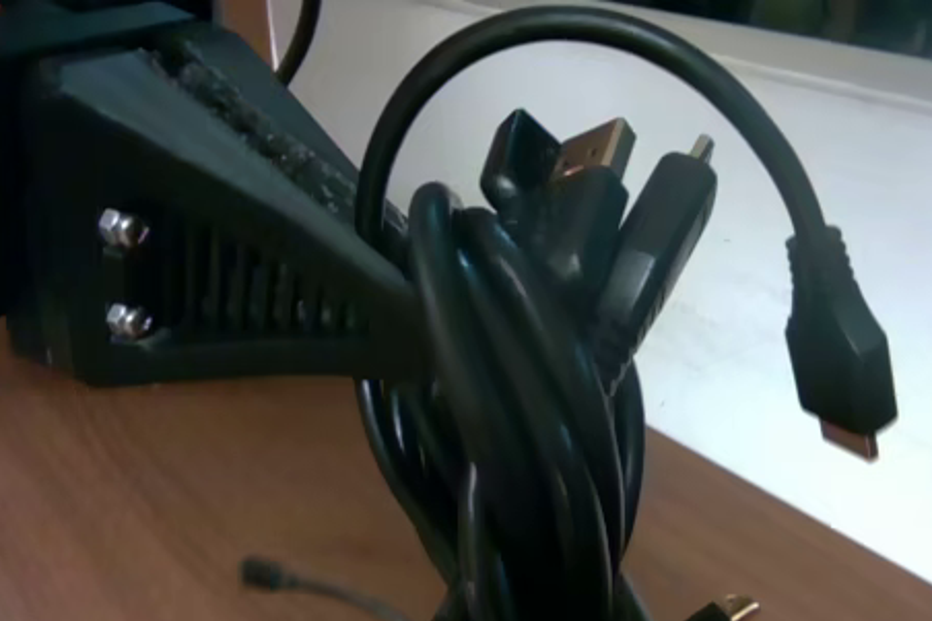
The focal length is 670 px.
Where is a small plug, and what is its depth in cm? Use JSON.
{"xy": [836, 333], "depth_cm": 12.6}
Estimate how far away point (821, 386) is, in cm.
13.2
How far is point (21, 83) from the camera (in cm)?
10.3
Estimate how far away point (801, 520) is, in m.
0.633
